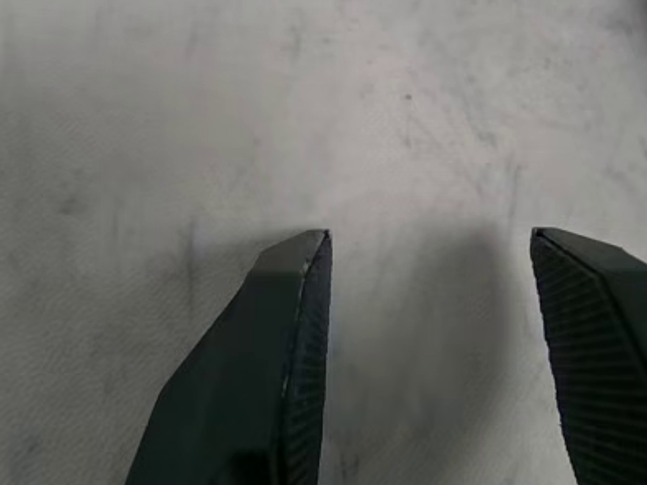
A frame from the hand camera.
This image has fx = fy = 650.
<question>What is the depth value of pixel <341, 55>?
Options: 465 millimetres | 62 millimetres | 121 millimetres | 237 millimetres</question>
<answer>121 millimetres</answer>
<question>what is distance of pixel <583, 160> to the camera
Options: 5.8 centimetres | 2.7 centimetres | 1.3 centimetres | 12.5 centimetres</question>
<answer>12.5 centimetres</answer>
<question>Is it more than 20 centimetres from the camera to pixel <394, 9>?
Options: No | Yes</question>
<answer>No</answer>
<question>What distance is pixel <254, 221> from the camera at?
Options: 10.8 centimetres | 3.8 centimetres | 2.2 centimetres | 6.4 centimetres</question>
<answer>10.8 centimetres</answer>
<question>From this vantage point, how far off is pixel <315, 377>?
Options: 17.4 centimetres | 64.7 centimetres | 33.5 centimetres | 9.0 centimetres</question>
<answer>9.0 centimetres</answer>
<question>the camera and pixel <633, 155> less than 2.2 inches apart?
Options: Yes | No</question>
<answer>No</answer>
